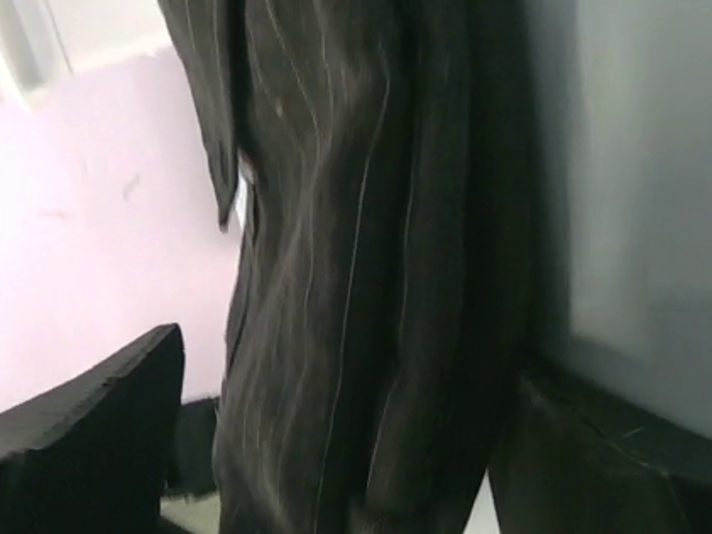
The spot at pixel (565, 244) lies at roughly 111 millimetres from the camera.
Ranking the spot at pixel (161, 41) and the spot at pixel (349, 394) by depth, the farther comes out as the spot at pixel (161, 41).
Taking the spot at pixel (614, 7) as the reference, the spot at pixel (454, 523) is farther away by 47 millimetres.
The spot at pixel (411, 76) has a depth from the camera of 102 millimetres.
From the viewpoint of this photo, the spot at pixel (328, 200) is 110 millimetres away.
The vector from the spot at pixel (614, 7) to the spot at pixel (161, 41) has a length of 464 millimetres.
